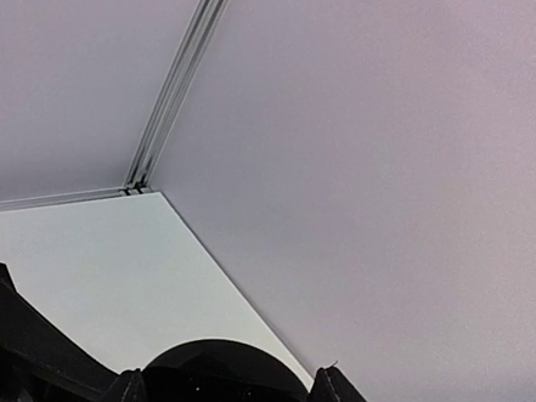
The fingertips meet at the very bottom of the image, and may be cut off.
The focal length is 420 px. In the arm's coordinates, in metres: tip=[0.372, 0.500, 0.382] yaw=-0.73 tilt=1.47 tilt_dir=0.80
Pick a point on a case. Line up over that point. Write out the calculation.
Case: pixel (223, 373)
Going straight down, the gripper lands at: (225, 395)
Error right in the picture ≈ -0.003 m
Error up in the picture ≈ 0.004 m
Picture right, in the arm's axes = (cos(yaw), sin(yaw)) = (cos(-0.73), sin(-0.73)) = (0.745, -0.667)
Picture up, in the arm's axes = (-sin(yaw), cos(yaw)) = (0.667, 0.745)
Move = error right * picture right + error up * picture up = -0.003 * (0.745, -0.667) + 0.004 * (0.667, 0.745) = (0.000, 0.005) m
Target = tip + move = (0.372, 0.500) + (0.000, 0.005) = (0.372, 0.505) m
Length of the move = sqrt(0.000^2 + 0.005^2) = 0.005 m
Lined up to begin with (within 0.02 m)? 0.005 < 0.02, so yes
